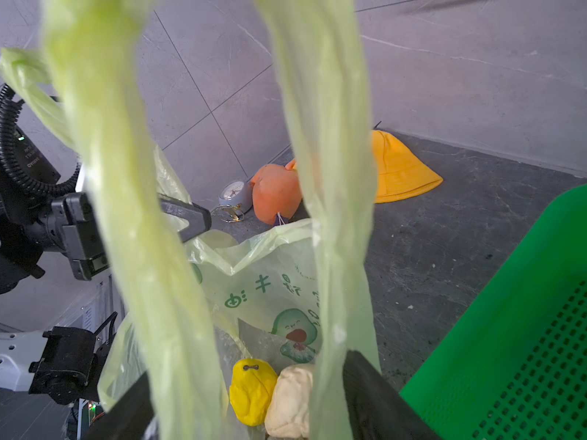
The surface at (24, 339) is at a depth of 0.311 metres.
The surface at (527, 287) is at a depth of 0.265 metres.
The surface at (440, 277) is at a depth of 0.369 metres.
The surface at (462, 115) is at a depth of 0.482 metres.
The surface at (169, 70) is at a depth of 0.533 metres.
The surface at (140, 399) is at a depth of 0.067 metres.
